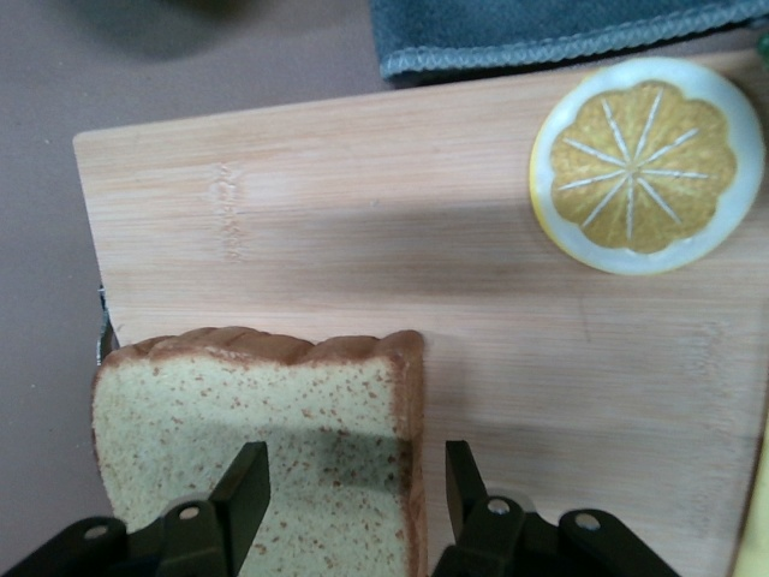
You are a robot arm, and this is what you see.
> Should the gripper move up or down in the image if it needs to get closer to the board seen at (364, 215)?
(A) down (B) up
(B)
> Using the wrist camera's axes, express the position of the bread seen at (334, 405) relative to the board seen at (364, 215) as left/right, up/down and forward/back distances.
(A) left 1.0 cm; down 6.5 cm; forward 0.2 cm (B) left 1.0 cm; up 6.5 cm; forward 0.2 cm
(A)
